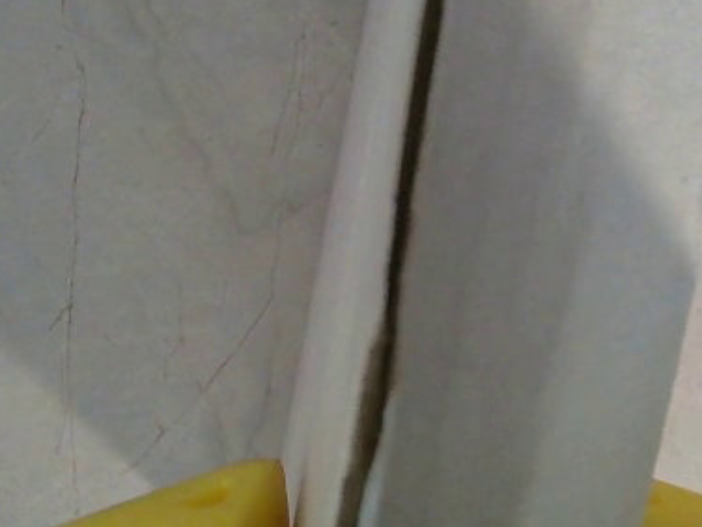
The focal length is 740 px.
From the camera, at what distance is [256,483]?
8.5 cm

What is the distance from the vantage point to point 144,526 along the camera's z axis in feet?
0.249

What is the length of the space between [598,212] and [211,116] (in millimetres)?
148

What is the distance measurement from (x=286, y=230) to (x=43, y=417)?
0.078 metres

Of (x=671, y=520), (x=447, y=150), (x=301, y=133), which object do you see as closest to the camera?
(x=447, y=150)

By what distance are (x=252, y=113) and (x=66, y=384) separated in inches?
3.31

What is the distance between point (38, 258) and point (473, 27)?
6.55 inches

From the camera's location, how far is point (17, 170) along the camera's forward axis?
0.615 ft

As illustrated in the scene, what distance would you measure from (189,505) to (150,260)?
11.8 cm

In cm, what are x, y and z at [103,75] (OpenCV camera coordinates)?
(-6.1, -4.7, 18.4)

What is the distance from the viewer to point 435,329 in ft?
0.172

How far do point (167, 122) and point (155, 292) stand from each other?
0.043 metres

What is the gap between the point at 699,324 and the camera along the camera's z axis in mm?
194

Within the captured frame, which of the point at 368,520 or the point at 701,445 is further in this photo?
the point at 701,445

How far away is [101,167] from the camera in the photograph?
0.615 ft

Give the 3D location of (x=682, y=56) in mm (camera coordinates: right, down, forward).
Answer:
(24, -15, 50)

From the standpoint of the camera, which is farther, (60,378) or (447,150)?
(60,378)

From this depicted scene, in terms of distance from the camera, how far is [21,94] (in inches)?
7.28

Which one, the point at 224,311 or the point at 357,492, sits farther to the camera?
the point at 224,311

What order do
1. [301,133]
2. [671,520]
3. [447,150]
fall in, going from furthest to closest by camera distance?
1. [301,133]
2. [671,520]
3. [447,150]

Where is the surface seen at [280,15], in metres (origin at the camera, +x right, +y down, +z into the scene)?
(-0.017, -0.062, 0.183)

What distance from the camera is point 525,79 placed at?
5.0 centimetres

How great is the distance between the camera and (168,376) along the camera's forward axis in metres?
0.195
